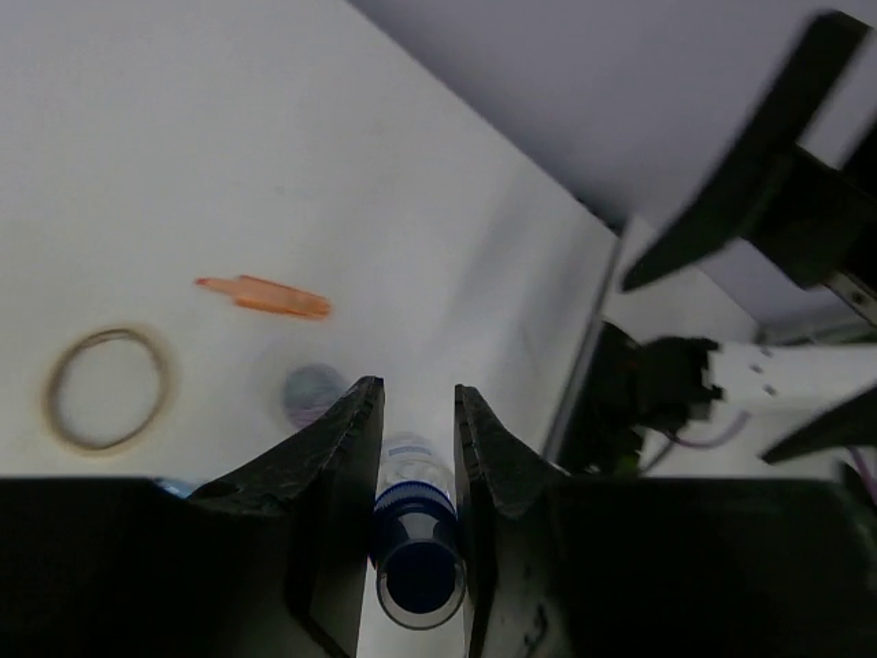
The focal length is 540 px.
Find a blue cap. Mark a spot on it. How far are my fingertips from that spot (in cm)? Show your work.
Where the fingertips would meet: at (416, 394), depth ~ 14.9 cm
Blue cap: at (415, 555), depth ~ 10.1 cm
Ahead = object depth - fingertip depth = 10.1 - 14.9 = -4.8 cm
Right of the fingertips ~ 0.2 cm
Down from the fingertips ~ 2.5 cm
Straight-line distance = sqrt(ahead**2 + right**2 + down**2) = sqrt((-4.8)**2 + 0.2**2 + 2.5**2) = 5.4 cm
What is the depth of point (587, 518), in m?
0.03
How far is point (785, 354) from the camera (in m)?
0.48
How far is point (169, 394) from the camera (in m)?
0.42
